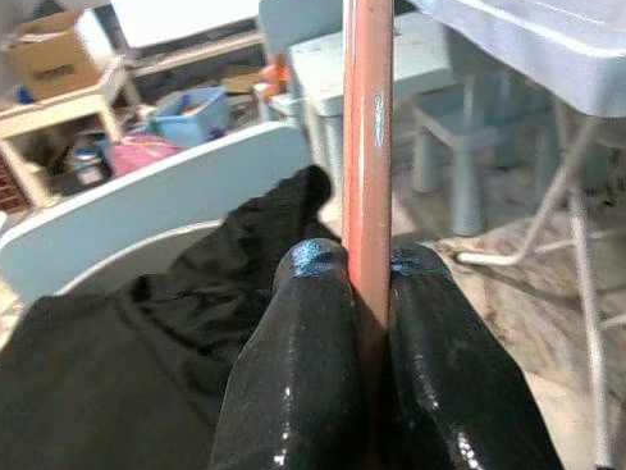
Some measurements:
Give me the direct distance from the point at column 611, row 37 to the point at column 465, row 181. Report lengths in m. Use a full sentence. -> In the real scene, the point at column 611, row 37 and the point at column 465, row 181 are separated by 0.96 m, point to point.
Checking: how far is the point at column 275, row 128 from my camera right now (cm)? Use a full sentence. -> The point at column 275, row 128 sits 63 cm from the camera.
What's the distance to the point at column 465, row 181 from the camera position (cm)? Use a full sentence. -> Along the camera's viewing axis, the point at column 465, row 181 is 129 cm out.
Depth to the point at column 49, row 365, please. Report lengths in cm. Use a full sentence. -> Measured from the camera, the point at column 49, row 365 is 45 cm away.
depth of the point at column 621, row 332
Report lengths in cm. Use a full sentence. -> From where the picture was taken, the point at column 621, row 332 is about 104 cm away.
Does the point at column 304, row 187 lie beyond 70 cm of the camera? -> No.
